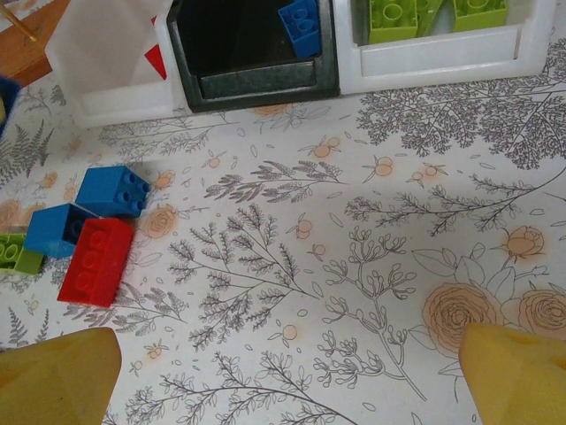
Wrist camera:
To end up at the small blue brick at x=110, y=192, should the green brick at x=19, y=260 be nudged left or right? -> right
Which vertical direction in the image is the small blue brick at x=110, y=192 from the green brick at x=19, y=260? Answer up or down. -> up
